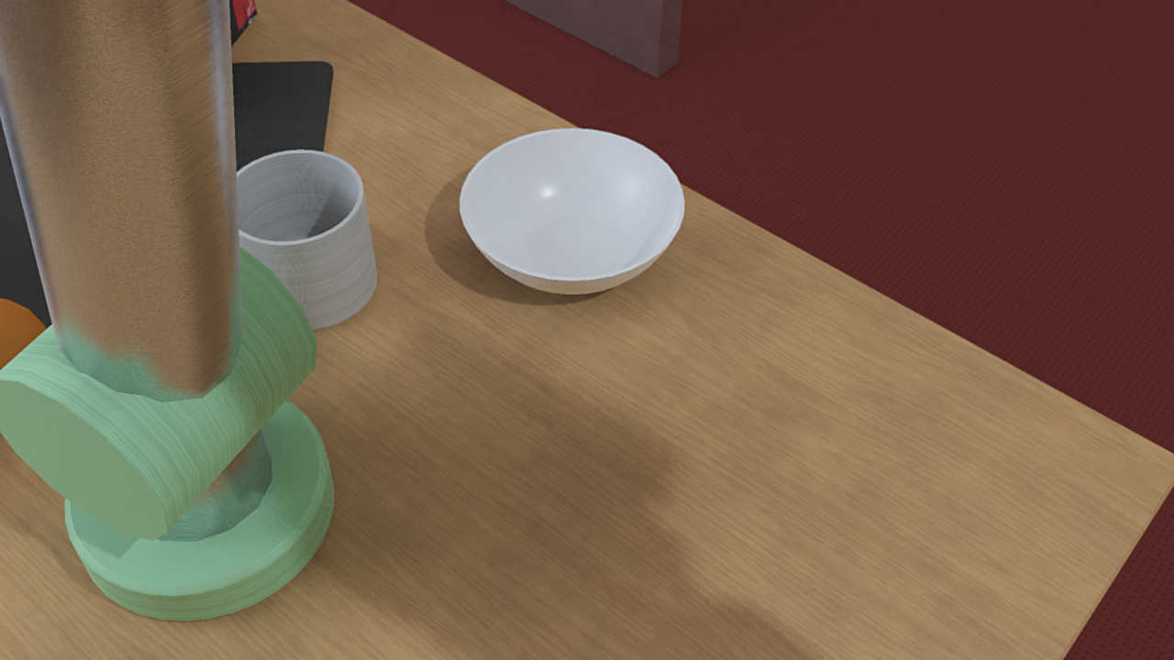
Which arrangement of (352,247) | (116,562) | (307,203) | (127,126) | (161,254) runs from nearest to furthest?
(127,126) < (161,254) < (116,562) < (352,247) < (307,203)

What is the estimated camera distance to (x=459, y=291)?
0.842 m

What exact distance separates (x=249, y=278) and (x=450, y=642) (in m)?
0.222

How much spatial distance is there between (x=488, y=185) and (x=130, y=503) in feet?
1.173

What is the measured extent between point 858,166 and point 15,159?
5.774 ft

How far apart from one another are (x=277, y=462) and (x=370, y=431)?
7.4cm

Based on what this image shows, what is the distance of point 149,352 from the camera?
0.541 metres

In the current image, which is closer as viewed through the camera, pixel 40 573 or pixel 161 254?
pixel 161 254

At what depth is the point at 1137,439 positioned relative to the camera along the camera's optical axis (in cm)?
76.6

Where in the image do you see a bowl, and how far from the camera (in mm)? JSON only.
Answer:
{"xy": [571, 209], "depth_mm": 890}

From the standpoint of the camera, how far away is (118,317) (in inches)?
20.42

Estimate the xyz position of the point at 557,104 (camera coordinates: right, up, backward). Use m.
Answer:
(-0.052, 0.396, -2.181)

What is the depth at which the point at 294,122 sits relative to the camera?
3.132ft

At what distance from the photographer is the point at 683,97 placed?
2199mm

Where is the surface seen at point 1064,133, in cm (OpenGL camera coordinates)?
(82.4, 34.0, -214.7)

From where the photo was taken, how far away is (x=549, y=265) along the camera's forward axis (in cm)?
85.4

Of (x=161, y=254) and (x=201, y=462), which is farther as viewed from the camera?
(x=201, y=462)

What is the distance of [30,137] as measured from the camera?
44.1 cm
